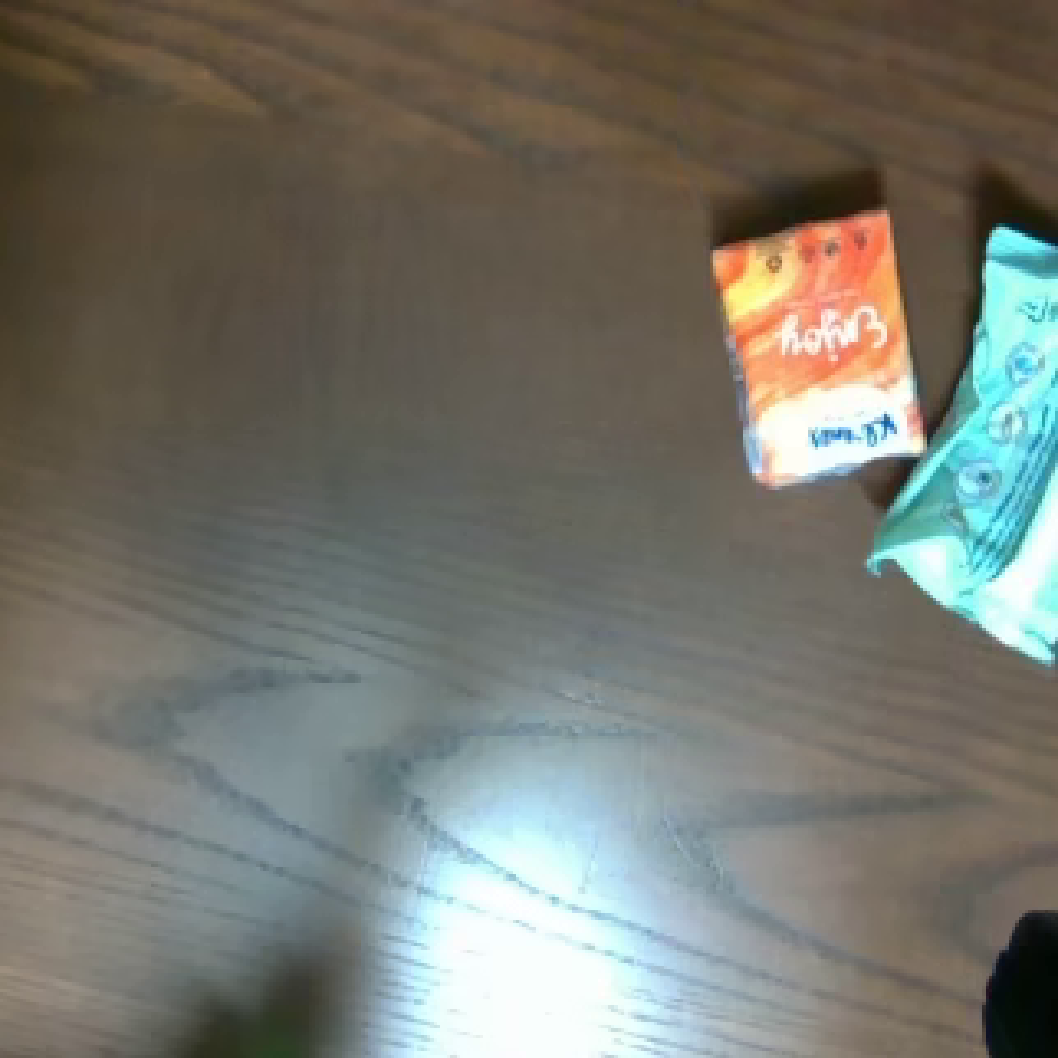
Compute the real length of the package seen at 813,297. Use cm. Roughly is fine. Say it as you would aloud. seven centimetres
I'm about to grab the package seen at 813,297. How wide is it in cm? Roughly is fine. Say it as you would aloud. five centimetres
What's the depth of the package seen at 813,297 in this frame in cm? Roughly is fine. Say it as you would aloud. thirty-one centimetres
